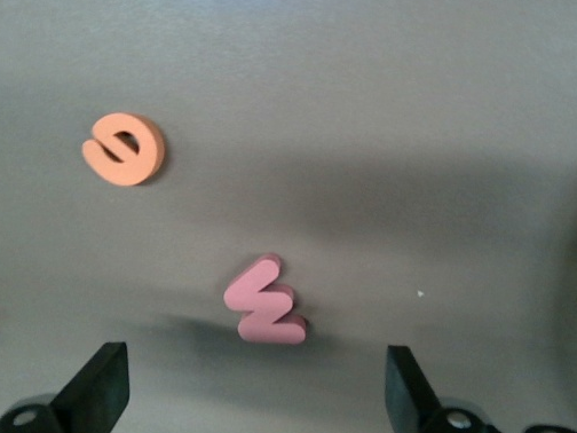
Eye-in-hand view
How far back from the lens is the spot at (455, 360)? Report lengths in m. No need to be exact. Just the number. 0.18
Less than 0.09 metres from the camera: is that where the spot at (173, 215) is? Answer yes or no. No.
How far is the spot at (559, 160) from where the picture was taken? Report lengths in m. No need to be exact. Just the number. 0.15
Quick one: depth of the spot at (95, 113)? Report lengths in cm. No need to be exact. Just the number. 16
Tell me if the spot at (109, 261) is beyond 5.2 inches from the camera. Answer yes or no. Yes.
